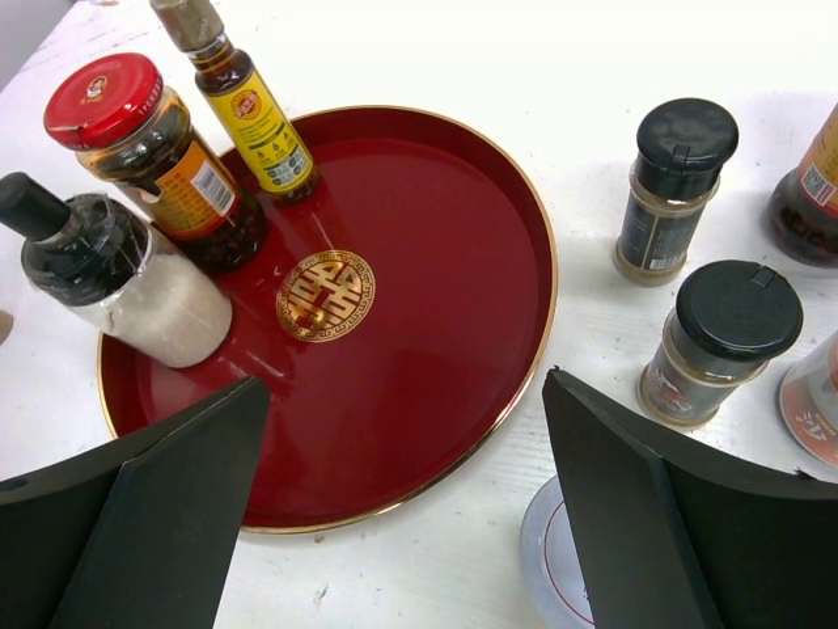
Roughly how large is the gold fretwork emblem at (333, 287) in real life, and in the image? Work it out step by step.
Actual size ≈ 6.9 cm
Edges: (289, 332), (362, 259)
Size in the image = √((362 − 289)² + (332 − 259)²) = 103 px
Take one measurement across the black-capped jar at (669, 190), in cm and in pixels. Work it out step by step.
Actual size ≈ 3.6 cm
Edges: (631, 173), (703, 205)
Size in the image = √((703 − 631)² + (205 − 173)²) = 79 px
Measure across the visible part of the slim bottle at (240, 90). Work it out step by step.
Actual size ≈ 3.4 cm
Edges: (213, 108), (260, 78)
Size in the image = √((260 − 213)² + (108 − 78)²) = 56 px
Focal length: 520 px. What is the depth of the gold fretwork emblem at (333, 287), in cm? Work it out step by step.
Depth = focal length × actual size ÷ size in the image = 520 × 6.9 ÷ 103 = 34.8 cm
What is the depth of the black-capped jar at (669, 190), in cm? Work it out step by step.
Depth = focal length × actual size ÷ size in the image = 520 × 3.6 ÷ 79 = 23.7 cm
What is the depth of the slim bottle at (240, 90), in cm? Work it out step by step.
Depth = focal length × actual size ÷ size in the image = 520 × 3.4 ÷ 56 = 31.6 cm
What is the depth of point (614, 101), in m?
0.37
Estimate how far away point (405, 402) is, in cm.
29.8
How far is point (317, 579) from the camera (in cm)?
26.9
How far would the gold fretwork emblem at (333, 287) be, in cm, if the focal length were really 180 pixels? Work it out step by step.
Depth = focal length × actual size ÷ size in the image = 180 × 6.9 ÷ 103 = 12.1 cm
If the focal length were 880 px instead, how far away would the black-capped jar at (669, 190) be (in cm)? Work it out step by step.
Depth = focal length × actual size ÷ size in the image = 880 × 3.6 ÷ 79 = 40.1 cm
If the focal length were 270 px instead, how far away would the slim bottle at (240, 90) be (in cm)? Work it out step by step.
Depth = focal length × actual size ÷ size in the image = 270 × 3.4 ÷ 56 = 16.4 cm
